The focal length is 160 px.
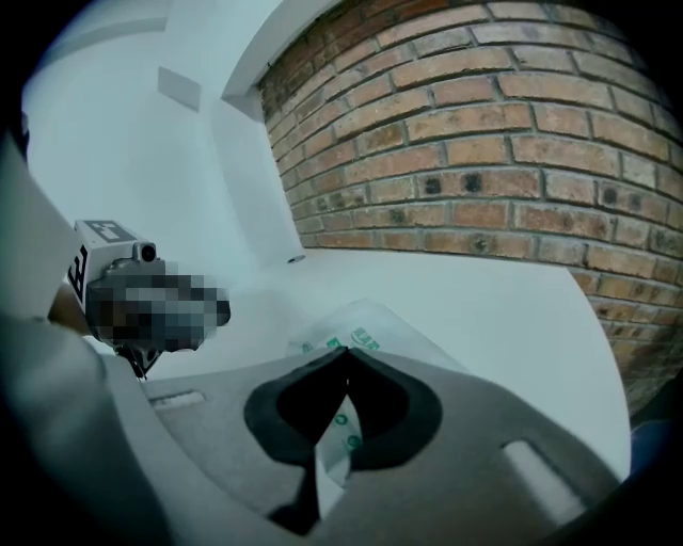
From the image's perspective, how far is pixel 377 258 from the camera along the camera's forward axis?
0.403 metres

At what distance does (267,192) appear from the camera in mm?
527

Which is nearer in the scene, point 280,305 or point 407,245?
point 280,305

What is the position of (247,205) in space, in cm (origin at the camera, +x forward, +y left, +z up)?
(49.0, 34.6, 23.3)

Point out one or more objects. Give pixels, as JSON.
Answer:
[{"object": "pack", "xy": [367, 333]}]

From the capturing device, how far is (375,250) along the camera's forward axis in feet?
1.468

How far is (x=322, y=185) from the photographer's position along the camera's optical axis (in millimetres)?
446

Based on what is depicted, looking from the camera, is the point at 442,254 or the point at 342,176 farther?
the point at 342,176

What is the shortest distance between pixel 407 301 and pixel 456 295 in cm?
8.0

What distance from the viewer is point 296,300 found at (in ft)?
1.077

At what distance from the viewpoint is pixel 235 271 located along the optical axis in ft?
1.662

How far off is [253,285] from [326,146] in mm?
452

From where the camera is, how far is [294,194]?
1.775 feet

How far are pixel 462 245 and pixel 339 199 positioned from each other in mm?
334

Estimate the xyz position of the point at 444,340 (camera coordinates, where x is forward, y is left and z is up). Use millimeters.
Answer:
(170, -119, -84)

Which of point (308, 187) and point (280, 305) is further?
point (308, 187)

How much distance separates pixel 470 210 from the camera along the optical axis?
25.9cm

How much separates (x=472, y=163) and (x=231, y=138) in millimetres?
703
